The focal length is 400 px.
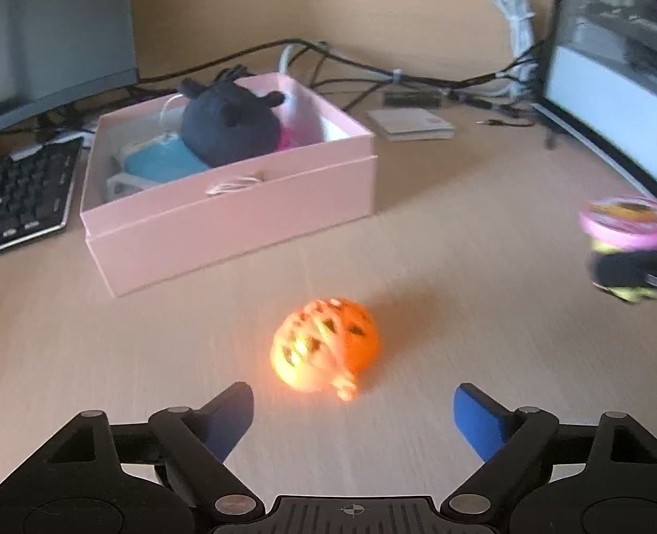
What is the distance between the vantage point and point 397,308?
237 millimetres

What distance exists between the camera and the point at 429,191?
13.08 inches

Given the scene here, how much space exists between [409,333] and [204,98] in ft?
0.77

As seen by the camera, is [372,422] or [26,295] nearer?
[372,422]

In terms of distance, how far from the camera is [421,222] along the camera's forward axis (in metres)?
0.30

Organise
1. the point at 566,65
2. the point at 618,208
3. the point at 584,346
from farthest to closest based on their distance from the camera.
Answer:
the point at 566,65 > the point at 584,346 > the point at 618,208

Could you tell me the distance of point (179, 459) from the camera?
0.238ft

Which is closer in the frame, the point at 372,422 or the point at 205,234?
the point at 372,422

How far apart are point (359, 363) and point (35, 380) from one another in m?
0.20

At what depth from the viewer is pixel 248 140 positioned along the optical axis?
0.955 ft

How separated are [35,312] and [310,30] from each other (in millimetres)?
443

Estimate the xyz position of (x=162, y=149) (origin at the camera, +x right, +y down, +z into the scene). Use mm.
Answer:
(-141, -101, 308)

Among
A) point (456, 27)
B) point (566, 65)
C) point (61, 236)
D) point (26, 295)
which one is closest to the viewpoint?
point (26, 295)

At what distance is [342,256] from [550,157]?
11.85 inches

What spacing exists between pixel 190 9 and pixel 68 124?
21.1 cm

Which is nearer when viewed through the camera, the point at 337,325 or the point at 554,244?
the point at 337,325

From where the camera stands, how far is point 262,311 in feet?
0.78

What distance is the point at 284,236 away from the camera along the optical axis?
280mm

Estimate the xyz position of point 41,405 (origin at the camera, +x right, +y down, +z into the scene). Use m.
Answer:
(-0.176, 0.079, 0.184)

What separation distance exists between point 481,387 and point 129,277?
226 mm

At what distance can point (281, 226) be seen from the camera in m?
0.27

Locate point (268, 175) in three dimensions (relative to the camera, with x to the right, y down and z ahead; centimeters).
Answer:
(-3.8, -5.8, 24.4)

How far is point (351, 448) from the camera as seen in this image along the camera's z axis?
0.569ft
